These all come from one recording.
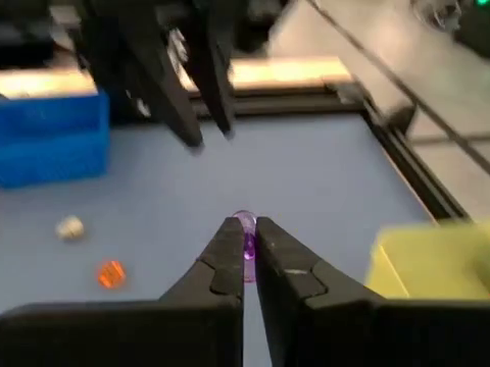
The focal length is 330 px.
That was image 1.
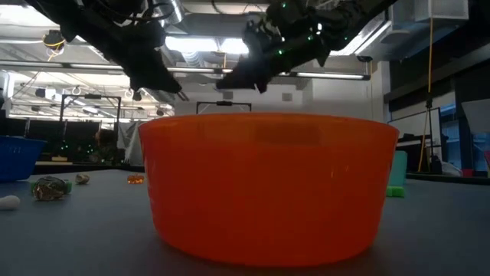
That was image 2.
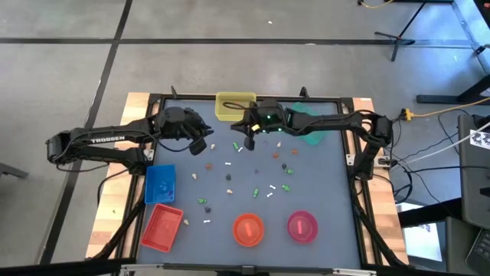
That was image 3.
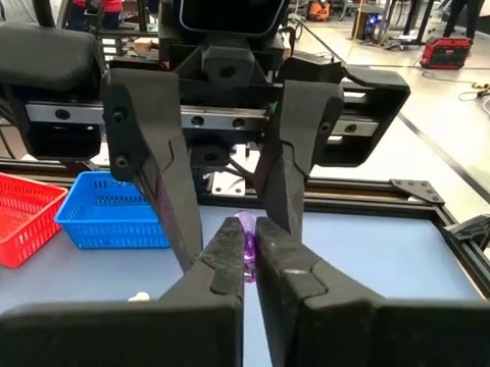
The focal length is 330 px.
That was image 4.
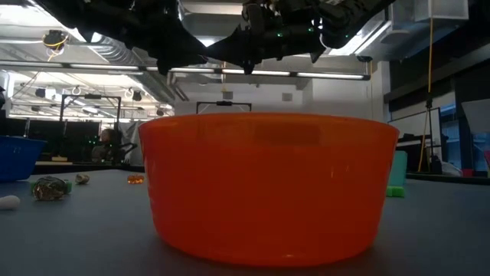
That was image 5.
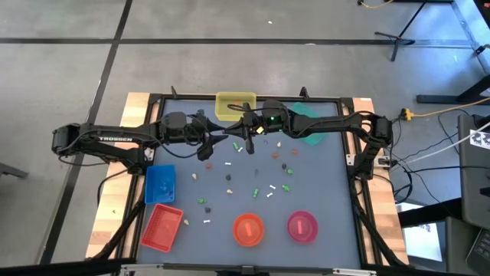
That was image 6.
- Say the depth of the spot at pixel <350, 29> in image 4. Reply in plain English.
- I'd say 517.2 cm.
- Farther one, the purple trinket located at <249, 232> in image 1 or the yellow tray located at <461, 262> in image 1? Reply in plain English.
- That's the yellow tray.
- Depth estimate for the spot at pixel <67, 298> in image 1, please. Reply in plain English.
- 28.2 cm, roughly.
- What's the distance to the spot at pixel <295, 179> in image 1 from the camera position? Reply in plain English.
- Looks like 41.6 cm.
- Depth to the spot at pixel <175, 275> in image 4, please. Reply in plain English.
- About 39.6 cm from the camera.
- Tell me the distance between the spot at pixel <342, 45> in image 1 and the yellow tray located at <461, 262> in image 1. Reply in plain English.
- Close to 290.5 cm.
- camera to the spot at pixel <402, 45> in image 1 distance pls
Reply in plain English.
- I'd say 293.7 cm.
